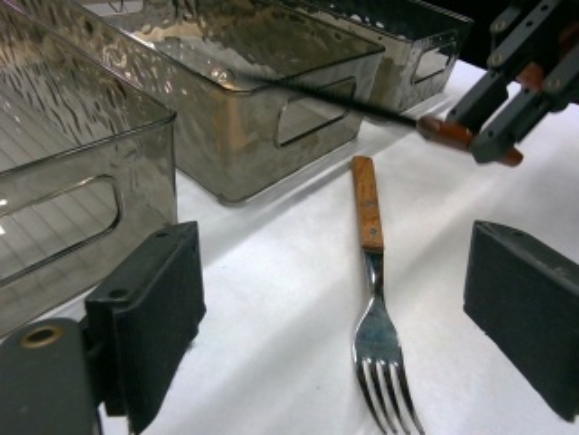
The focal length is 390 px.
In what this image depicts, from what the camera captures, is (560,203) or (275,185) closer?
(275,185)

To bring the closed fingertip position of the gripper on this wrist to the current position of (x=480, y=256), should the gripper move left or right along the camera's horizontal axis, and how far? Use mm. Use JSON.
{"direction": "right", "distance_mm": 32}

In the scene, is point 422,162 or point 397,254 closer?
point 397,254

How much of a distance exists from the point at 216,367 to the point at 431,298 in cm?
12.1

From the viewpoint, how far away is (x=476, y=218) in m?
0.28

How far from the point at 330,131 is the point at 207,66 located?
18.3cm

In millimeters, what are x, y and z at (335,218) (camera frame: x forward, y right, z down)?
(254, 30, 1)

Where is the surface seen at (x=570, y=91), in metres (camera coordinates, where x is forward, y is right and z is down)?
(0.184, 0.137, -0.061)

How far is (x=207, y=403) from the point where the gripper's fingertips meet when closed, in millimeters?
94

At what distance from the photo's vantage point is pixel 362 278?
8.60 inches

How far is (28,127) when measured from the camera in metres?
0.28

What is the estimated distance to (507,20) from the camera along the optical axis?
0.21 metres

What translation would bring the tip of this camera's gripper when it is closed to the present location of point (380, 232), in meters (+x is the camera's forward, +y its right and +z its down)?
(0.119, 0.040, 0.003)

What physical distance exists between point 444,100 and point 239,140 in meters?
0.30

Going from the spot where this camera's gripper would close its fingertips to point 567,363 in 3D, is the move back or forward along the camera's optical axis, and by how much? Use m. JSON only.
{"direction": "back", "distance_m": 0.041}

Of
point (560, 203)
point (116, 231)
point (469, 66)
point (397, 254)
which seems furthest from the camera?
point (469, 66)

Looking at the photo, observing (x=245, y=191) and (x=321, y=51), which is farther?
(x=321, y=51)

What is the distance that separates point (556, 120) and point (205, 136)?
0.41 metres

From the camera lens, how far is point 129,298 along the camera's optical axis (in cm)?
6.7

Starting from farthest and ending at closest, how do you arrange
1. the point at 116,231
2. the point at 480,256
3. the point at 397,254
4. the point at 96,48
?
the point at 96,48, the point at 397,254, the point at 116,231, the point at 480,256

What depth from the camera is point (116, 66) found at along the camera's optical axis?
259 mm

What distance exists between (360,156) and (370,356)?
161 millimetres

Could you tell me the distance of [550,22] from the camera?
0.674ft

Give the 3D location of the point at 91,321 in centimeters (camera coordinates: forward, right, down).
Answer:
(6.7, -3.3, 1.8)

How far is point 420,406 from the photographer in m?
0.17

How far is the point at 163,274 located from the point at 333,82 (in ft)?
0.70

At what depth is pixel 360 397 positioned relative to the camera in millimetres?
167
